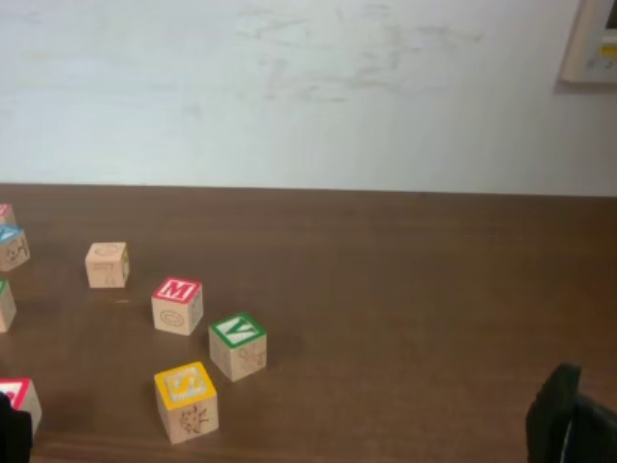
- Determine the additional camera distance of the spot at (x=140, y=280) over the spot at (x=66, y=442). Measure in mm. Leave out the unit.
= 152
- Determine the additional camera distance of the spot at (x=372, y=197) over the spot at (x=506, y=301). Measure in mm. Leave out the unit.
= 181
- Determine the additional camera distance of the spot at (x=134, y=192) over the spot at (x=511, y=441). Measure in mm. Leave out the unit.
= 285
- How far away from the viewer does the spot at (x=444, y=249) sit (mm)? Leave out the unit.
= 516
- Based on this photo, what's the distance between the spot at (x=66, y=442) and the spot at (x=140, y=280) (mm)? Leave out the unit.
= 173
